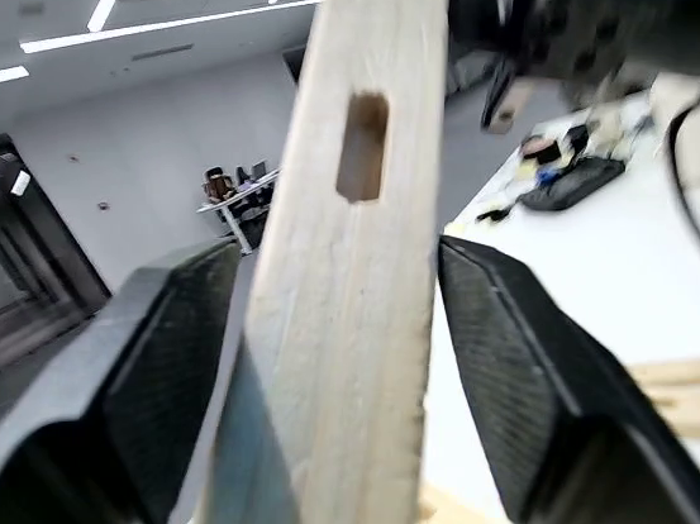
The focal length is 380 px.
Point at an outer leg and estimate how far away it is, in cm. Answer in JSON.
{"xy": [319, 438], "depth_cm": 6.7}
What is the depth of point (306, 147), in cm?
9.2
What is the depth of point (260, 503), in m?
0.065
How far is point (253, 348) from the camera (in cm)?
7.5
